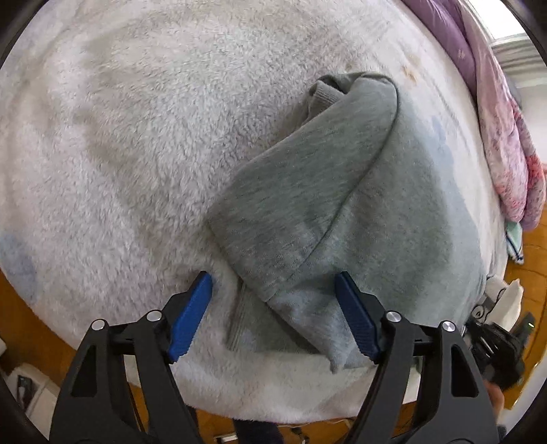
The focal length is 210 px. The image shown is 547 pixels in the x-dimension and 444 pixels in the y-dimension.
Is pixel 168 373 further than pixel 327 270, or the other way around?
pixel 327 270

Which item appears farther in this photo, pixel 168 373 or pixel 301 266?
pixel 301 266

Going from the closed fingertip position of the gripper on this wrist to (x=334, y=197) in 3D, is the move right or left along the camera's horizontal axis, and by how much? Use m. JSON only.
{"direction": "right", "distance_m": 0.031}

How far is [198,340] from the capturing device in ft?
0.346

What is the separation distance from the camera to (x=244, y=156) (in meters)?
0.114

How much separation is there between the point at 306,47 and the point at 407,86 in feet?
0.427

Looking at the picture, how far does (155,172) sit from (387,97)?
14.1 cm

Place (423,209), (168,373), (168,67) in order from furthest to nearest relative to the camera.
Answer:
(423,209)
(168,67)
(168,373)

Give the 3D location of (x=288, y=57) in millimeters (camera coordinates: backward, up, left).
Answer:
(-120, 120, -10)

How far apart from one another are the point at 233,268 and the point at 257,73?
0.124 meters

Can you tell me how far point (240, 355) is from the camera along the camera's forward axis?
113mm

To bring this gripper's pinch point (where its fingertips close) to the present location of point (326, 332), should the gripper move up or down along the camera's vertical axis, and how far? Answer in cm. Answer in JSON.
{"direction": "down", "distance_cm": 3.1}

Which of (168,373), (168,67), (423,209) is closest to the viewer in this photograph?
(168,373)

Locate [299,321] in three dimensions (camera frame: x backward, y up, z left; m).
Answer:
(-0.106, -0.057, -0.014)

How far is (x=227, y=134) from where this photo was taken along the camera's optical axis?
11.0cm

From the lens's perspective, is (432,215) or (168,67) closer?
(168,67)

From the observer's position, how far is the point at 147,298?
0.317ft

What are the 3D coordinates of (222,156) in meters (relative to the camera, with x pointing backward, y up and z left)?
(-0.110, 0.035, 0.029)

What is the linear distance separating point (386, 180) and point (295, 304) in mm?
86

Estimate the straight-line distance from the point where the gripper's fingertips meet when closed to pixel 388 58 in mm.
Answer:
257

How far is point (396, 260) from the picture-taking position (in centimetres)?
11.6

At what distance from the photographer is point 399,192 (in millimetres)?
109

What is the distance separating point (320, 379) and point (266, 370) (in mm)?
55

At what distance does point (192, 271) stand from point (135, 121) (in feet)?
0.307

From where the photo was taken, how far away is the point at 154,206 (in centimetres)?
9.8

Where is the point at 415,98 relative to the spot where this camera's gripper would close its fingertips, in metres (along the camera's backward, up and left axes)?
(-0.034, 0.171, -0.158)

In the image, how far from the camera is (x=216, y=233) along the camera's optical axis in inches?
4.16
